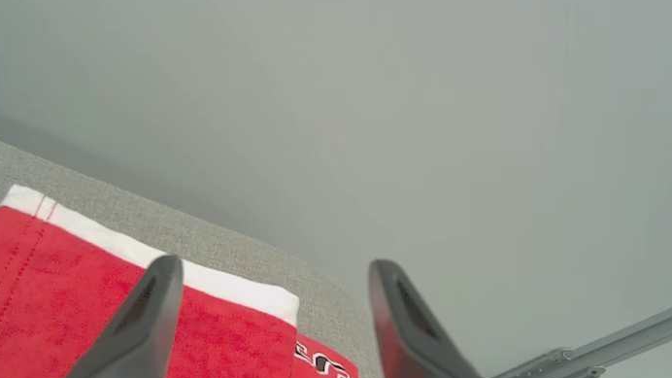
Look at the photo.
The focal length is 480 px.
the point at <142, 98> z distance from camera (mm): 513
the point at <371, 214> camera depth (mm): 651
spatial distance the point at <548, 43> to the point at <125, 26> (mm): 409
